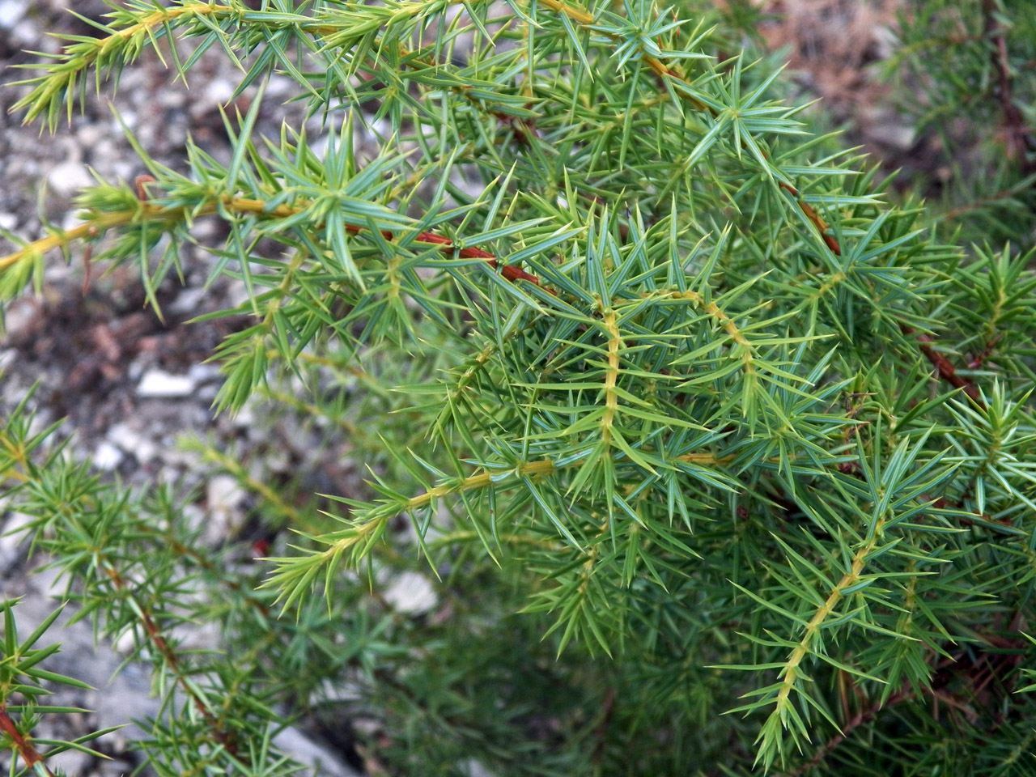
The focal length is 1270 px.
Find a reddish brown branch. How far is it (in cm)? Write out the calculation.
Location: (175, 666)
Opposite edges: (109, 566), (235, 755)
Apparent size = √((235 − 109)² + (755 − 566)²) = 227 px
True size ≈ 5.5 cm
Distance from the camera = focal length × true size ÷ apparent size = 1270 × 5.5 ÷ 227 = 30.8 cm
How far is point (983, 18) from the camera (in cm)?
38.4
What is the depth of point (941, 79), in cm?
39.1
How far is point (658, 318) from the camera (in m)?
0.252
